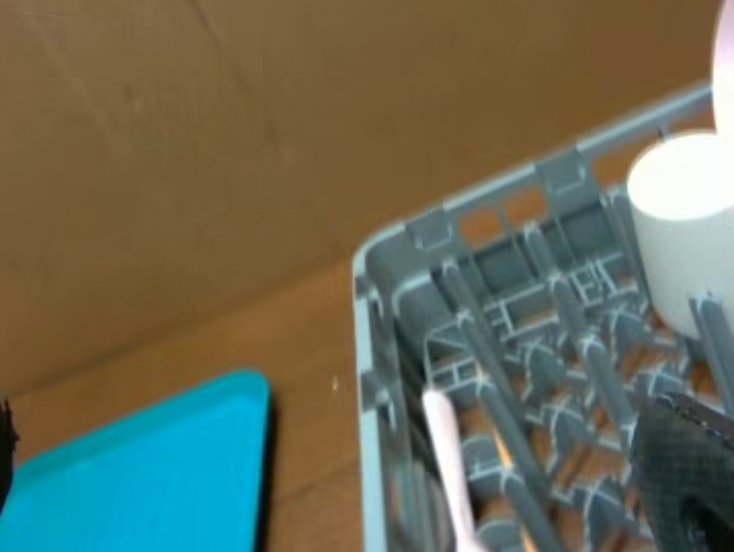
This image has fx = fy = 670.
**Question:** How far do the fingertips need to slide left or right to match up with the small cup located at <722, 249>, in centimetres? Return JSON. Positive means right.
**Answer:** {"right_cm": 18}

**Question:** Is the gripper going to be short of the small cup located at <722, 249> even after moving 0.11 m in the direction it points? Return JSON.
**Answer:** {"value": true}

